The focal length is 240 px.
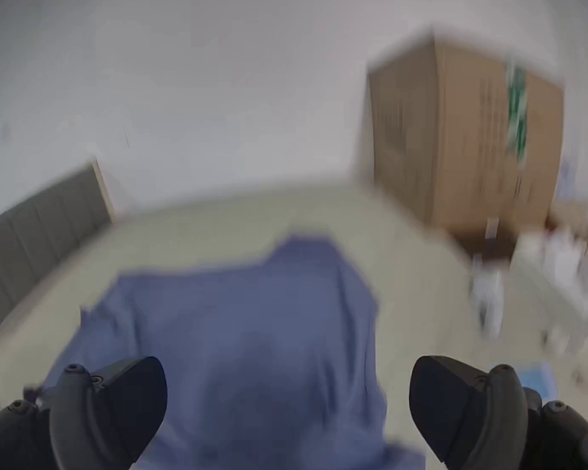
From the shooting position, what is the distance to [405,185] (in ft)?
2.420

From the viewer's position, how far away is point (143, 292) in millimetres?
504

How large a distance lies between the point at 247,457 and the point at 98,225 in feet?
4.599

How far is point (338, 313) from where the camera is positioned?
40.2cm

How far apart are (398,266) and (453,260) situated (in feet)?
0.493

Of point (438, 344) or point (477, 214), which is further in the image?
point (477, 214)

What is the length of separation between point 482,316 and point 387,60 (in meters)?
0.816

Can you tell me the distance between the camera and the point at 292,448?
0.679 feet

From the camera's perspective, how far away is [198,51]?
850mm

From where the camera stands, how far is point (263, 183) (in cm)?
117.1

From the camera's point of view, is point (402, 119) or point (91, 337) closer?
point (91, 337)

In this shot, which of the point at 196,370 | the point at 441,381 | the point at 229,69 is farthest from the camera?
the point at 229,69

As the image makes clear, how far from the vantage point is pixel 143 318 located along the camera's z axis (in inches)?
16.79

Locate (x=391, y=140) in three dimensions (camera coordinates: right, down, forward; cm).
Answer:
(36.0, -35.4, 80.9)

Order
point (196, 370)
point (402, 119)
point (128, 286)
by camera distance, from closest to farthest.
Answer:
point (196, 370)
point (128, 286)
point (402, 119)

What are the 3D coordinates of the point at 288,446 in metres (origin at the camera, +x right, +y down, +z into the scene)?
(-0.005, 0.249, 0.210)

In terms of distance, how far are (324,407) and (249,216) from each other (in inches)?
28.15

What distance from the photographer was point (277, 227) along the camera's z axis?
29.66 inches

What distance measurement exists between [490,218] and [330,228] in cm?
49.7

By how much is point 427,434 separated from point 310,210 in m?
0.802

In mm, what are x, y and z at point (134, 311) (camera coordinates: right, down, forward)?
(-359, 168, 446)

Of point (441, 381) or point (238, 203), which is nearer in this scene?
point (441, 381)

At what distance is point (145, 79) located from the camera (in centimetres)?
89.1
